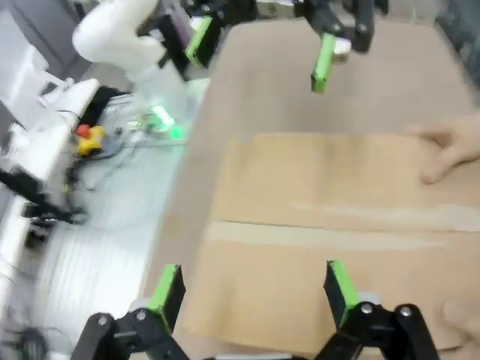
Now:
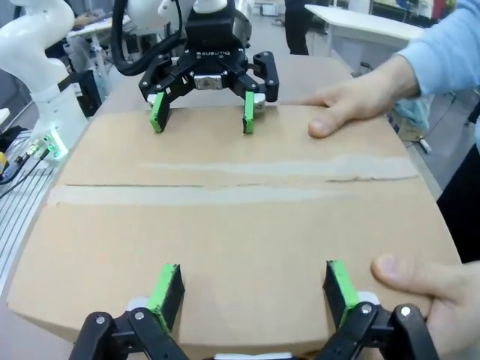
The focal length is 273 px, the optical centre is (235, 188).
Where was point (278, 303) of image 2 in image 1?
hidden
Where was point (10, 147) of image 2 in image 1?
[102, 115]
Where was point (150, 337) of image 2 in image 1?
on the gripper
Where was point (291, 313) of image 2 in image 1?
hidden
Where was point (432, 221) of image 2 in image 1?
out of view
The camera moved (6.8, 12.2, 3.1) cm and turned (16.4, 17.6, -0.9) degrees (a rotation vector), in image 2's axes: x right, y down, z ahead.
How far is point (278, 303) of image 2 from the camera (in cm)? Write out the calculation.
In image 1: hidden, so can't triangulate
Depth by eye ≈ 12.7 cm
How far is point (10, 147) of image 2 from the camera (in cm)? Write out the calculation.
In image 1: (102, 115)
Lens distortion: too large to triangulate
Depth by eye ≈ 78.3 cm
